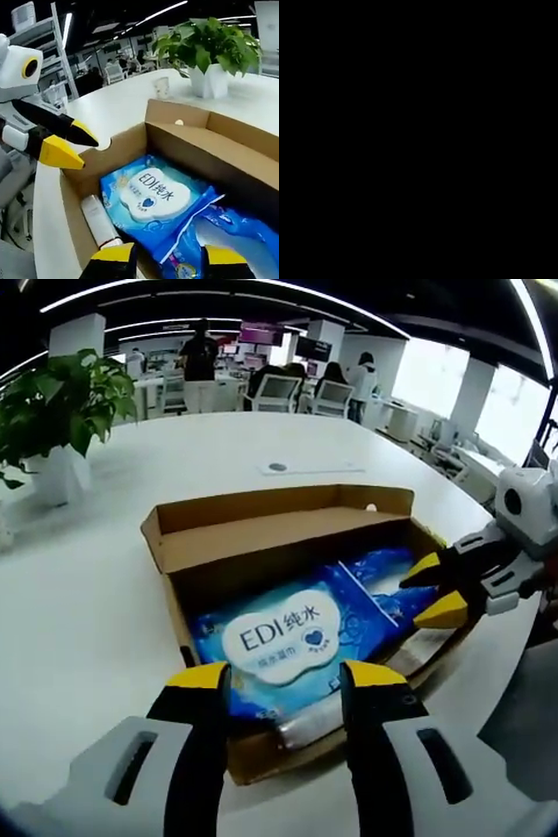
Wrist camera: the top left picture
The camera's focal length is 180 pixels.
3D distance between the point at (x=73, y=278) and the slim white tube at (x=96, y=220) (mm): 90
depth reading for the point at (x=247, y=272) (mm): 53
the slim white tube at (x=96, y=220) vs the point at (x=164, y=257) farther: slim white tube at (x=96, y=220)
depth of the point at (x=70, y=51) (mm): 5311
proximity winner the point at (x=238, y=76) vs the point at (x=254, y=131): point at (x=254, y=131)
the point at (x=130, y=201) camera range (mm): 212
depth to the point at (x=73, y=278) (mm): 162
